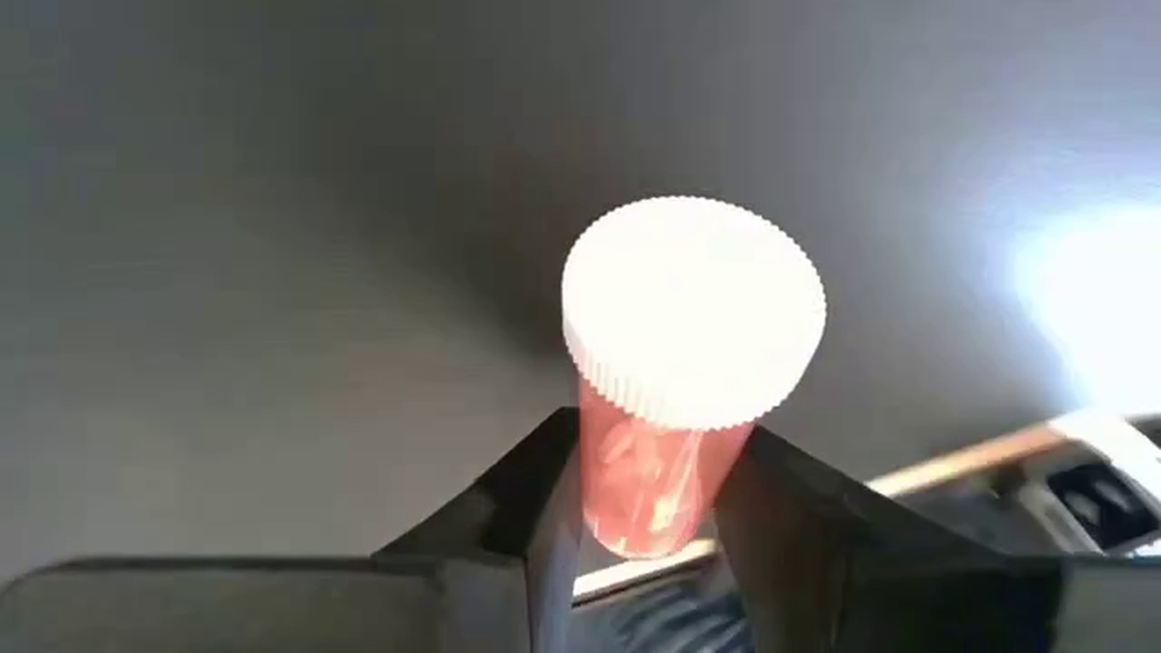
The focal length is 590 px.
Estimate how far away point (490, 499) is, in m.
0.069
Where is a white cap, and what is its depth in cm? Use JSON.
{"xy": [692, 287], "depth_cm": 6.3}
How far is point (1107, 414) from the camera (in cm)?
25.5
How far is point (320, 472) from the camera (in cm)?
11.4
